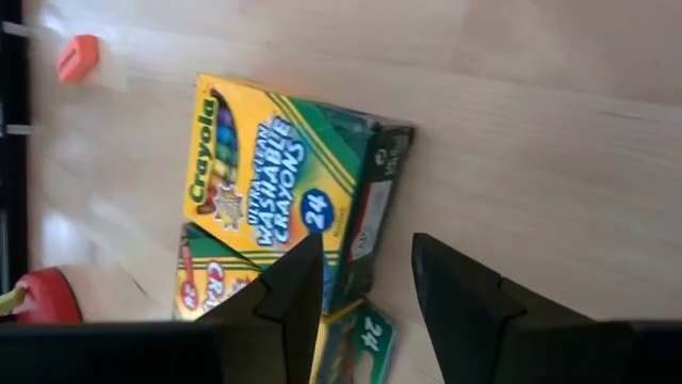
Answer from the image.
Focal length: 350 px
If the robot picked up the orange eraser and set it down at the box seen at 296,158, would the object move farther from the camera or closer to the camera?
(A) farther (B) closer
B
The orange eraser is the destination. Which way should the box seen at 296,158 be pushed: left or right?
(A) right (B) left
B
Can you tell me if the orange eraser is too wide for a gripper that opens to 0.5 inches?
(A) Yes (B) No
A
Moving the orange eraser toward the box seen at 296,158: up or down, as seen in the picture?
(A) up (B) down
B
